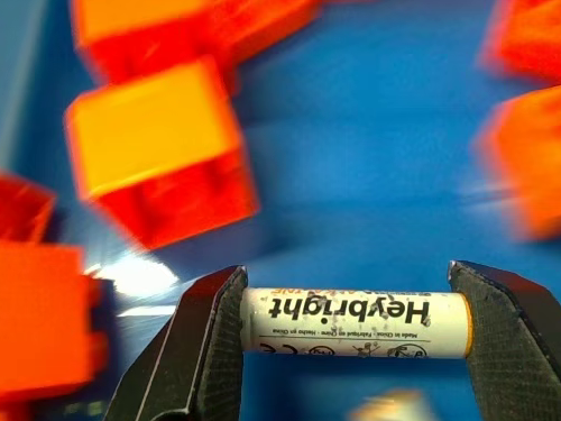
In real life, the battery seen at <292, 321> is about 4.7 cm long.
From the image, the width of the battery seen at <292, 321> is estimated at 1.4 cm.
